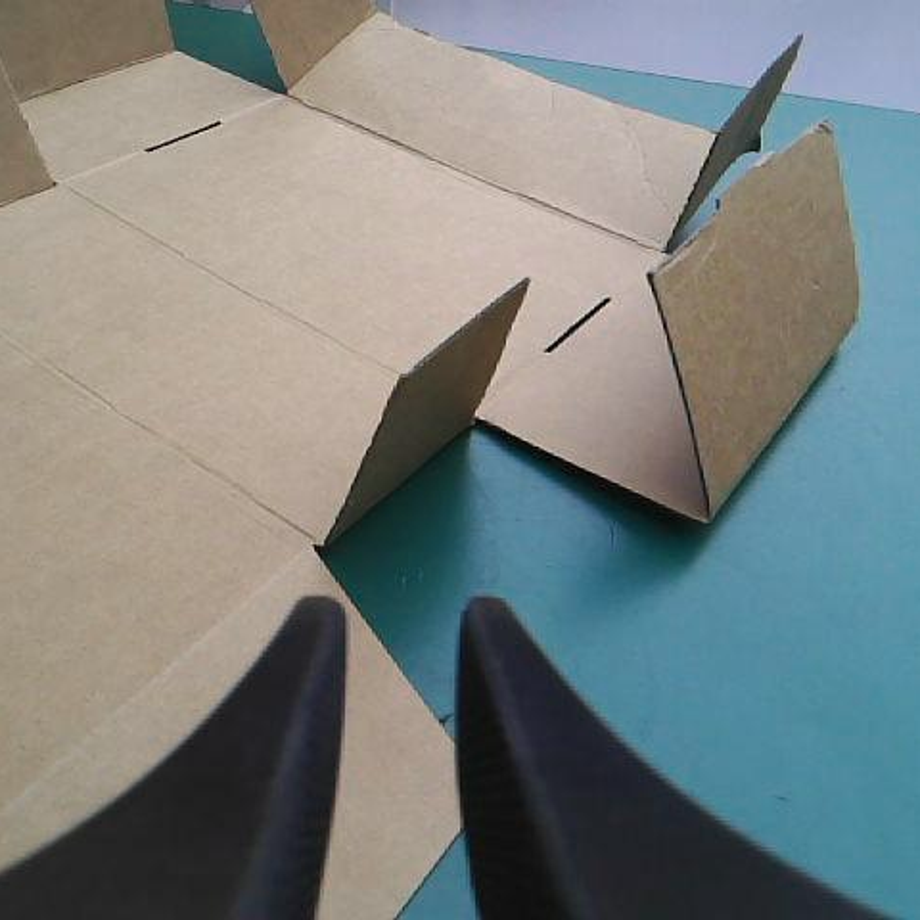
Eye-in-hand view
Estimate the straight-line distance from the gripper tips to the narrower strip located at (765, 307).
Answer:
311 mm
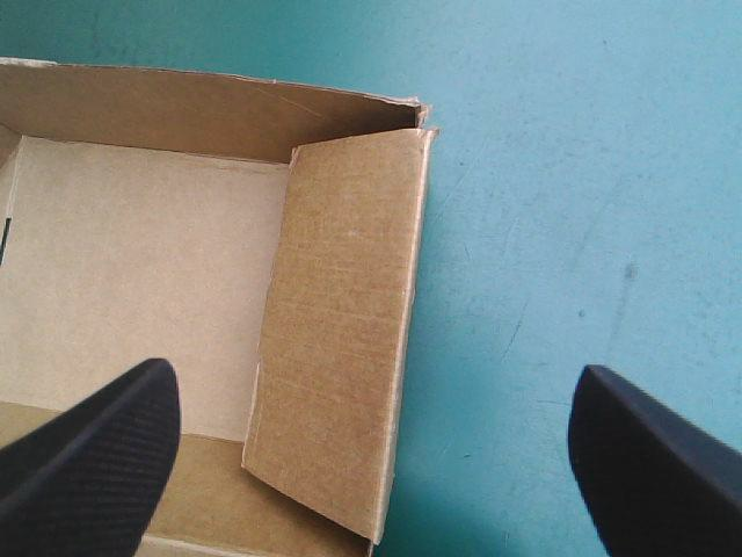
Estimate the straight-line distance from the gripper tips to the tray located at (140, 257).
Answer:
292 mm
